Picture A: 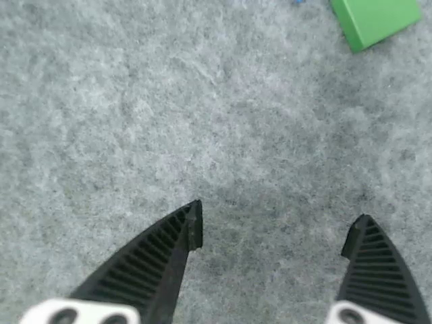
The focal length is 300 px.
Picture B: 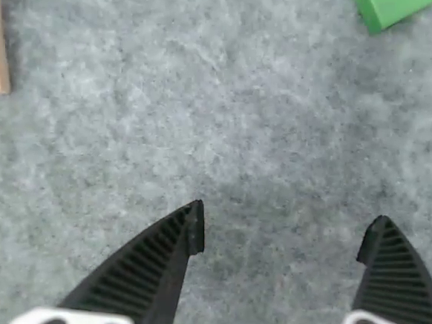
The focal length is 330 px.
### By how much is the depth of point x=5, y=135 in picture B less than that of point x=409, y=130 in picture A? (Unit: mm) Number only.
24

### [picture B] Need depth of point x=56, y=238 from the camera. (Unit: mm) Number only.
132

